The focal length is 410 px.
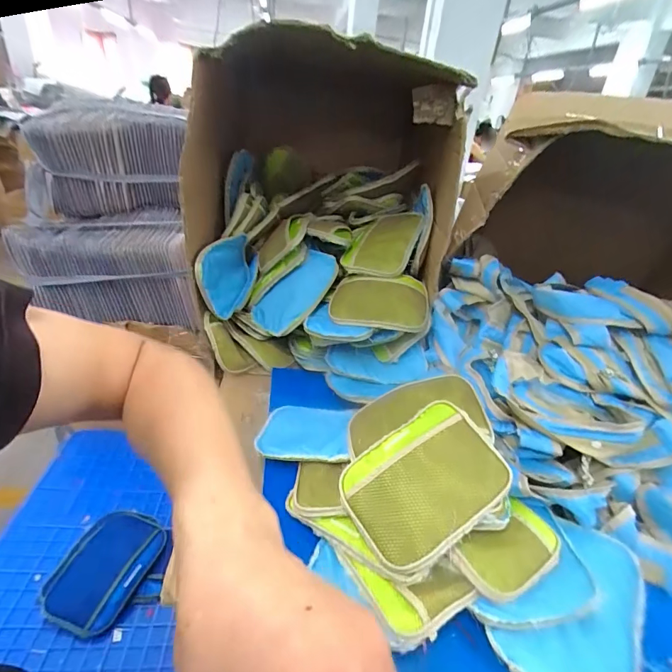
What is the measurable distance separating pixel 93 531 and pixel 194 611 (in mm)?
811

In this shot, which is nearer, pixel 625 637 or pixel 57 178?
pixel 625 637

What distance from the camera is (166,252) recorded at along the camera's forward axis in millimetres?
916

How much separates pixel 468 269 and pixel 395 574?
530mm

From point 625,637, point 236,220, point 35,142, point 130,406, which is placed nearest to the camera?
point 130,406

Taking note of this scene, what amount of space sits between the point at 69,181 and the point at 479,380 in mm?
1092

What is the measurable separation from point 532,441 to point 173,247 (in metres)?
0.800

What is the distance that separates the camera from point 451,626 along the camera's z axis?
0.423 meters

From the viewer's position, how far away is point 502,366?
554 millimetres

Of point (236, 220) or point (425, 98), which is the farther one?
point (236, 220)

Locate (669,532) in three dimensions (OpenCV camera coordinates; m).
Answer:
(0.443, 0.261, 0.538)

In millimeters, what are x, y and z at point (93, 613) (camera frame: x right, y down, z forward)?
(-402, 461, 674)

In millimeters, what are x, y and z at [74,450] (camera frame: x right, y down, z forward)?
(-634, 278, 985)

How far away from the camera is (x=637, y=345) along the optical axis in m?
0.663

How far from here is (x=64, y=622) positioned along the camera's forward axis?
2.177 ft

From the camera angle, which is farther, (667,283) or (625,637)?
(667,283)

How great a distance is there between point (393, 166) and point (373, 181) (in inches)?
6.71

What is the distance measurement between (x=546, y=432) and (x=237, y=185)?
755 millimetres

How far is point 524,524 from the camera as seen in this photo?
0.478 m

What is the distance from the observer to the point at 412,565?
0.429 metres

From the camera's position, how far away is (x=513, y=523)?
47.4cm

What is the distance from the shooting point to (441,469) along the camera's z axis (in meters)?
0.484

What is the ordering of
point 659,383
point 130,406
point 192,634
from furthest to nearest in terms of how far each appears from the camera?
point 659,383, point 130,406, point 192,634
